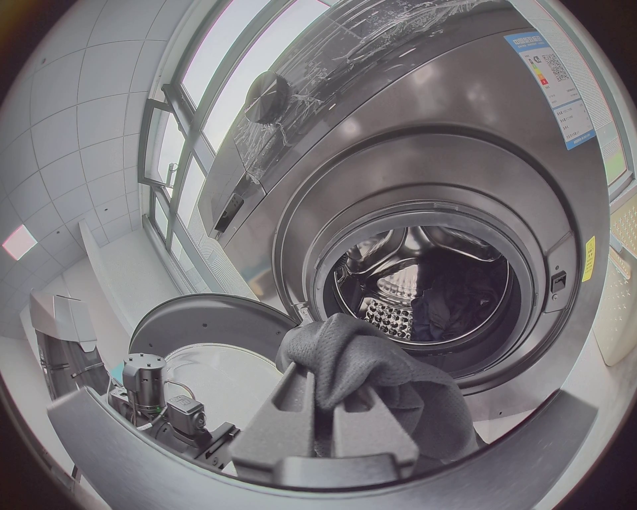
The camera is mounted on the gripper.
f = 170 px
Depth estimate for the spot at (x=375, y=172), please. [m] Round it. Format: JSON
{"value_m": 0.15}
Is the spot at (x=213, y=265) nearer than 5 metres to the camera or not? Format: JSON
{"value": true}
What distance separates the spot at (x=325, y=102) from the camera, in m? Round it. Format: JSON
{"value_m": 0.13}
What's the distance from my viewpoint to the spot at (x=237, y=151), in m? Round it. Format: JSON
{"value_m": 0.20}
